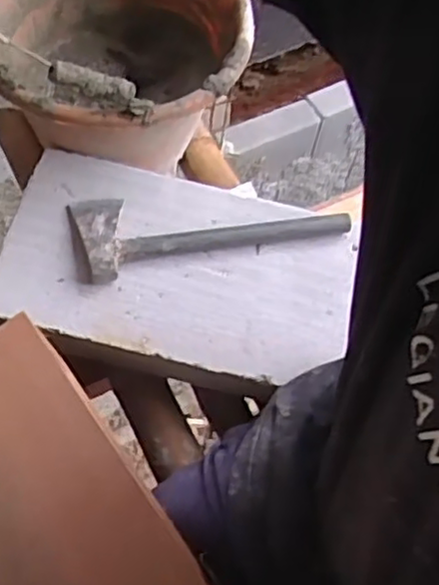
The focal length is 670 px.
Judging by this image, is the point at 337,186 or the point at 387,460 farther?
the point at 337,186

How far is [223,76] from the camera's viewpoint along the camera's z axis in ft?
2.07

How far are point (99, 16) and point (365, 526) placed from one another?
646 mm

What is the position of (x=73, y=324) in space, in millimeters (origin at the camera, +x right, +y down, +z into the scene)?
(-140, 31, 641)

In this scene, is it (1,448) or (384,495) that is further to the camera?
(1,448)

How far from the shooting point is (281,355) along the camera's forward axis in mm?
669

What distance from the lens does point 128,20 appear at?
779mm

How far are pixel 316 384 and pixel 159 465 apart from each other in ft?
0.61

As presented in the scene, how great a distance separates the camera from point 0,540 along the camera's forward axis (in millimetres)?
448

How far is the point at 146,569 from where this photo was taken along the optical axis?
1.442ft

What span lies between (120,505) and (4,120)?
0.52 meters

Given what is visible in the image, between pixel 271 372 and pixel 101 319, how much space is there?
17.2 cm

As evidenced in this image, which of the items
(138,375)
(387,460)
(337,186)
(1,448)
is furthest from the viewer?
(337,186)

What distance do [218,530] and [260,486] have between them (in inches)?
1.97

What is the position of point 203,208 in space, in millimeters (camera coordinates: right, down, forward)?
(-18, -90, 711)

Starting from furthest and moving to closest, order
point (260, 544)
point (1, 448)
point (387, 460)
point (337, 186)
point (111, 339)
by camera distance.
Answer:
point (337, 186)
point (111, 339)
point (260, 544)
point (1, 448)
point (387, 460)

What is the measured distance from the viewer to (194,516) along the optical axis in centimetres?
58.5

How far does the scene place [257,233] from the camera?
690 mm

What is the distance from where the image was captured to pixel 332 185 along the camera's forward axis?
1.79 meters

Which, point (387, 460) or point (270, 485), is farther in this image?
point (270, 485)

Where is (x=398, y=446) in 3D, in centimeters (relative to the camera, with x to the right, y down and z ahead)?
(8.2, 7.0, 32.1)

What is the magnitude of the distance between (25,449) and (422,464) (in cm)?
27.6

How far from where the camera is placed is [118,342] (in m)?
0.65
